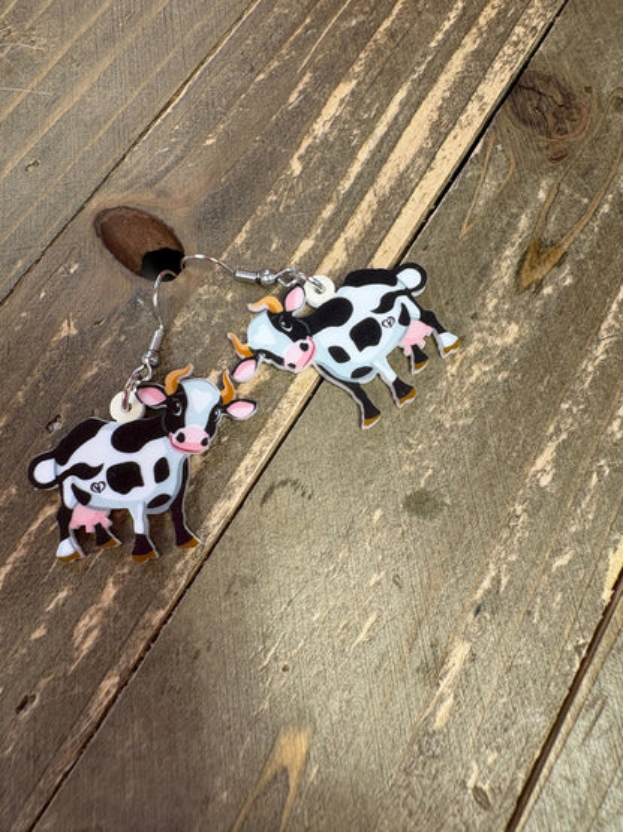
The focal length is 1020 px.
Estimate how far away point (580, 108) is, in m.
0.220
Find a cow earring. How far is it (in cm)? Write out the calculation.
Position in the image: (137, 454)
Opposite edges: (59, 559), (223, 374)
Apparent size = √((223 − 59)² + (559 − 374)²) = 247 px
Physical size ≈ 4.7 cm
Depth = focal length × physical size / apparent size = 1020 × 4.7 / 247 = 19.4 cm
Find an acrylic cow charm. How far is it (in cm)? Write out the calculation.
Position in the image: (346, 333)
Opposite edges: (235, 345), (451, 333)
Apparent size = √((451 − 235)² + (345 − 333)²) = 216 px
Physical size ≈ 4.3 cm
Depth = focal length × physical size / apparent size = 1020 × 4.3 / 216 = 20.3 cm
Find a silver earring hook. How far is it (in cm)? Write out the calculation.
Position in the image: (261, 275)
Opposite edges: (181, 260), (322, 285)
Apparent size = √((322 − 181)² + (285 − 260)²) = 143 px
Physical size ≈ 2.9 cm
Depth = focal length × physical size / apparent size = 1020 × 2.9 / 143 = 20.7 cm
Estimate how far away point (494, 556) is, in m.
0.188
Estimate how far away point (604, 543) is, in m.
0.189
